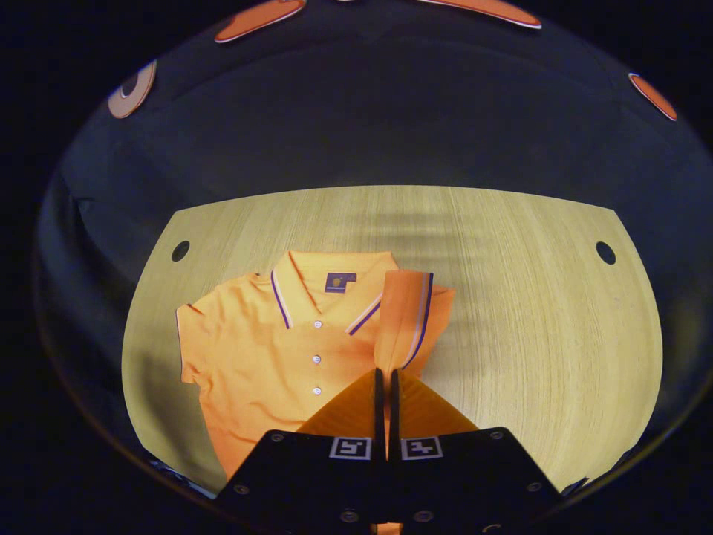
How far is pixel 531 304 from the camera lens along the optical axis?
251mm

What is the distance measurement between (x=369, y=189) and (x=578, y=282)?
400 millimetres

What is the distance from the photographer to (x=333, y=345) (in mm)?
263

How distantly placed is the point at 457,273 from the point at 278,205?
1.118 feet

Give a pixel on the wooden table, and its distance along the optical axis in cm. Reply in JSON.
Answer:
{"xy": [537, 327], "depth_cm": 23.2}

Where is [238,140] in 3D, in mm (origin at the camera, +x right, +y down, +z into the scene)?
(-200, -237, 306)

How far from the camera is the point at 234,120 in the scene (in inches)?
10.35

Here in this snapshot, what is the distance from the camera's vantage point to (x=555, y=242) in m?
0.293

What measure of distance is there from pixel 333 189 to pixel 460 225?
9.41 inches

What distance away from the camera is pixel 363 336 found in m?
0.265

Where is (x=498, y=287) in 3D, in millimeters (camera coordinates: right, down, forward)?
(187, 29, 275)

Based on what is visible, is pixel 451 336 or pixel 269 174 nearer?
pixel 451 336

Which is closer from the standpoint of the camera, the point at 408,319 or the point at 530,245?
the point at 408,319

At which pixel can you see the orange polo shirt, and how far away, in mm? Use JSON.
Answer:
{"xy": [261, 350], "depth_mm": 270}

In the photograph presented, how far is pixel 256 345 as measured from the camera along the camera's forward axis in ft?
0.898

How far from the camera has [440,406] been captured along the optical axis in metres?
0.093

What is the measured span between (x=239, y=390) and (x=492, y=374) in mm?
306

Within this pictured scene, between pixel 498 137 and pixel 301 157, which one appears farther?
pixel 301 157

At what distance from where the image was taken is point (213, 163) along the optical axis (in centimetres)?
35.6
